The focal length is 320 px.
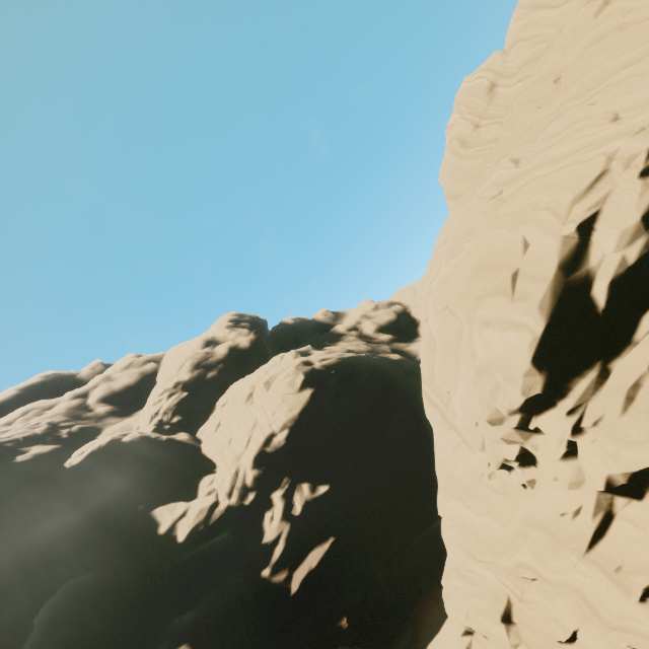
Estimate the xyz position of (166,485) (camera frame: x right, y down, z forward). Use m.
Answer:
(-25.62, 26.11, 52.72)

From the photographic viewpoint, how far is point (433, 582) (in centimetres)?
4103

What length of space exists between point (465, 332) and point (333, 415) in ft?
130

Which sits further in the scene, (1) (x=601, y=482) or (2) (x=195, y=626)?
(2) (x=195, y=626)

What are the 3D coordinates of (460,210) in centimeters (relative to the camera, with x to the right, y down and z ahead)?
(893, -747, 2123)

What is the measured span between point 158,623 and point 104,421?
146 feet

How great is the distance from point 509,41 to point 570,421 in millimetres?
27686

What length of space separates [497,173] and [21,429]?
8631 centimetres

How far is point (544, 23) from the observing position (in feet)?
71.8

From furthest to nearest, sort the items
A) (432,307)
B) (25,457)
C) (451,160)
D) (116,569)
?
(25,457), (116,569), (451,160), (432,307)

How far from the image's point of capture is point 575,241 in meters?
11.8

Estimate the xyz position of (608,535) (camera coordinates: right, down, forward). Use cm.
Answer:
(1107, 823, 1262)

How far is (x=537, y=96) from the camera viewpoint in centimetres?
1897

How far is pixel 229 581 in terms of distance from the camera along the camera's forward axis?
39.4m

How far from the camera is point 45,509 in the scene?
48.2 metres

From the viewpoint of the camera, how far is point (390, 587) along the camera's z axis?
39906mm

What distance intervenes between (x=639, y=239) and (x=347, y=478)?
4379 cm

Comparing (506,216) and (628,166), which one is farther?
(506,216)

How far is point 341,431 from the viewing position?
51094 mm

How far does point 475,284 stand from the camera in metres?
14.2

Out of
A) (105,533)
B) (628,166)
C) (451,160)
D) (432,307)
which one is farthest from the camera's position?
(105,533)

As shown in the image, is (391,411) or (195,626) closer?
(195,626)

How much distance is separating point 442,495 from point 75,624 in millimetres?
43373
